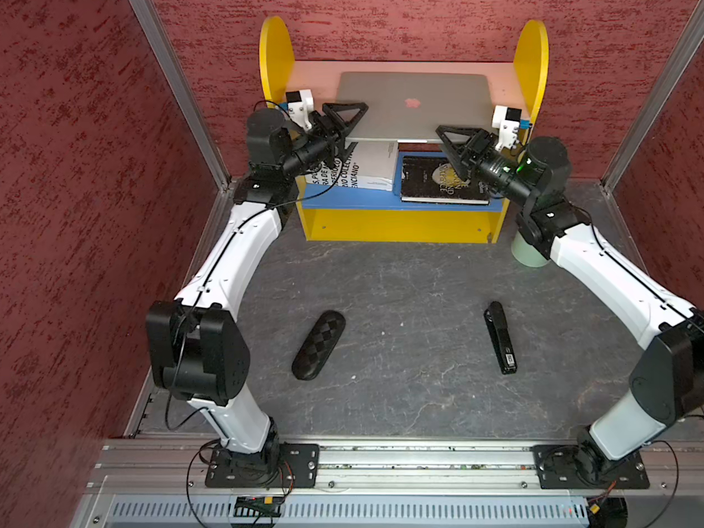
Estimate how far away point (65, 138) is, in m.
0.681
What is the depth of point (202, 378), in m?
0.472
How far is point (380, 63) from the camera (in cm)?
96.3
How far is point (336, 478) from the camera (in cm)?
74.7
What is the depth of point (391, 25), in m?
0.897
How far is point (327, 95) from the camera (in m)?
0.815
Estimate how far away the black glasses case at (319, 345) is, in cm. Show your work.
Actual size: about 16.5 cm
Endpoints: (299, 379), (339, 311)
Size in pixels = sqrt((339 - 299)^2 + (379 - 311)^2) = 79 px
Focal length: about 400 px
Depth = focal length * actual size / size in pixels = 400 * 16.5 / 79 = 83.5 cm
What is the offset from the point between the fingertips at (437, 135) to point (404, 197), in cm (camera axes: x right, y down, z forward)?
-5.6, 9.9, 25.9
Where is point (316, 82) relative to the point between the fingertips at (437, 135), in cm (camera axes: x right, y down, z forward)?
-24.2, -13.5, 12.7
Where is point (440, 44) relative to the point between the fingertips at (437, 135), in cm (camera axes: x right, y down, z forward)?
2.6, -25.3, 21.4
